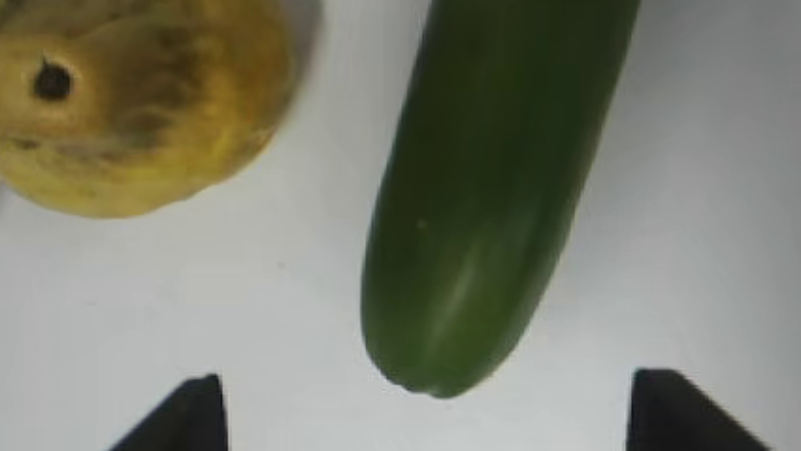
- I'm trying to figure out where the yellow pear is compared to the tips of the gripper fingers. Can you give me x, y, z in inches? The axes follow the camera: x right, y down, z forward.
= (-2.1, -2.3, 1.5)
